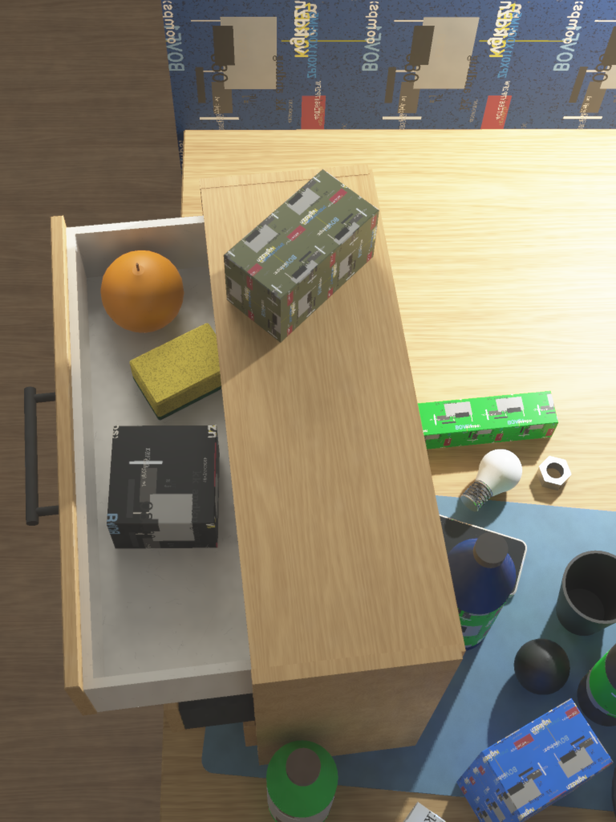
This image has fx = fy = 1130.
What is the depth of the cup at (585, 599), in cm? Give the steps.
True size ≈ 9.1 cm
Edges: (585, 551), (585, 635)
Apparent size = 635 - 551 = 84 px
Distance from the camera = focal length * true size / apparent size = 1130 * 9.1 / 84 = 122.4 cm
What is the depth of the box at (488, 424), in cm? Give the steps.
True size ≈ 5.4 cm
Edges: (486, 397), (490, 442)
Apparent size = sqrt((490 - 486)^2 + (442 - 397)^2) = 45 px
Distance from the camera = focal length * true size / apparent size = 1130 * 5.4 / 45 = 135.6 cm
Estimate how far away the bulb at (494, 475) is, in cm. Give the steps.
True size ≈ 7.9 cm
Edges: (465, 505), (515, 455)
Apparent size = sqrt((515 - 465)^2 + (505 - 455)^2) = 71 px
Distance from the camera = focal length * true size / apparent size = 1130 * 7.9 / 71 = 125.7 cm
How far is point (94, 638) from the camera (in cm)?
91.4
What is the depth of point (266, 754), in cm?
110.3
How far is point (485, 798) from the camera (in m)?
1.07
